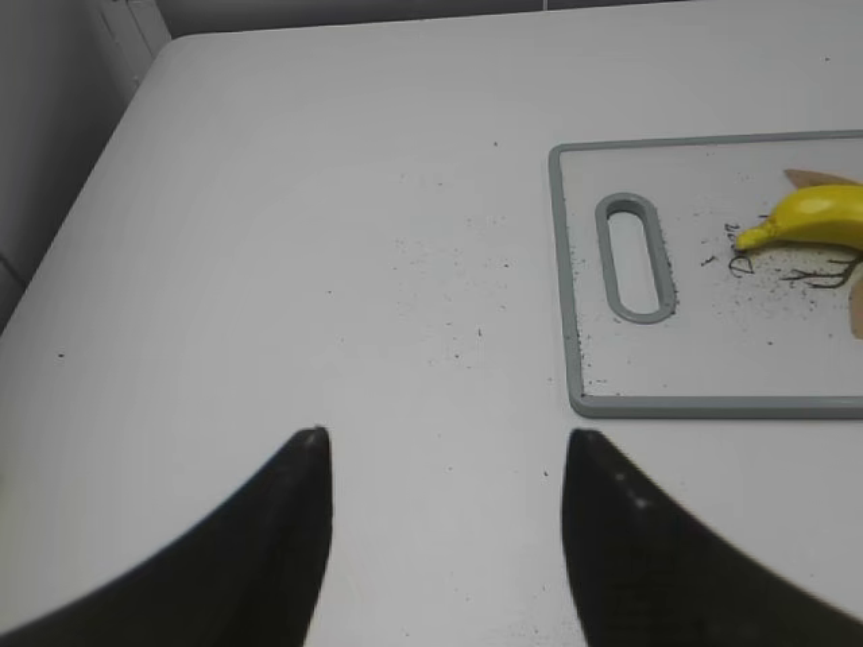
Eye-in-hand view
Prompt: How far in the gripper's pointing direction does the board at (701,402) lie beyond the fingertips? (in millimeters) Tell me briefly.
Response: About 218 mm along the axis.

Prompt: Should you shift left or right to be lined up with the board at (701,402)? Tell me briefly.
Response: My answer: right.

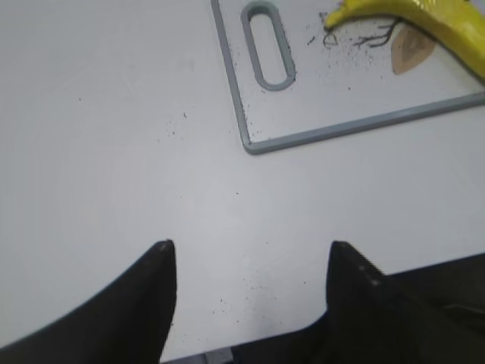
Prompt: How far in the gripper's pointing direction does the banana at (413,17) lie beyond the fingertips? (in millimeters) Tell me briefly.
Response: About 298 mm along the axis.

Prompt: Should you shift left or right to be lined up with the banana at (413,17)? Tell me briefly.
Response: My answer: right.

